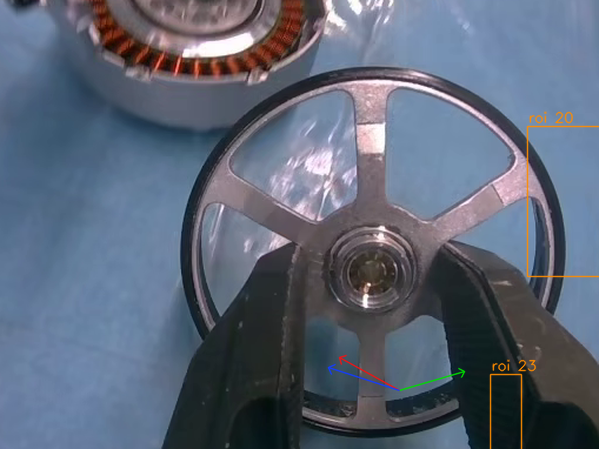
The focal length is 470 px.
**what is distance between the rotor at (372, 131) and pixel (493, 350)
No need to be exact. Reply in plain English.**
Measured in 3D, the distance from the rotor at (372, 131) to pixel (493, 350) is 47 mm.

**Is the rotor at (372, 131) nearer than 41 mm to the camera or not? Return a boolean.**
False

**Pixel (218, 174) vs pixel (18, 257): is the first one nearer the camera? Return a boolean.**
True

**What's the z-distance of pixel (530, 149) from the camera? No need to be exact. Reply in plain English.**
As far as I can tell, pixel (530, 149) is 88 mm from the camera.

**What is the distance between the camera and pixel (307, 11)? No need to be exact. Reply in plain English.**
The z-distance from the camera to pixel (307, 11) is 165 mm.

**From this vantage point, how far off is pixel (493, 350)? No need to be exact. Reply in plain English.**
Along the camera's viewing axis, pixel (493, 350) is 65 mm out.

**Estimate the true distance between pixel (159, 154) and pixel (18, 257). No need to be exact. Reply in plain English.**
Measured in 3D, the distance from pixel (159, 154) to pixel (18, 257) is 53 mm.

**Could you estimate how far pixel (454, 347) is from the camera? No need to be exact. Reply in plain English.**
The distance from the camera to pixel (454, 347) is 82 mm.

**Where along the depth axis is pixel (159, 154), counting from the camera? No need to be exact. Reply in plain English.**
From where the picture was taken, pixel (159, 154) is about 160 mm away.

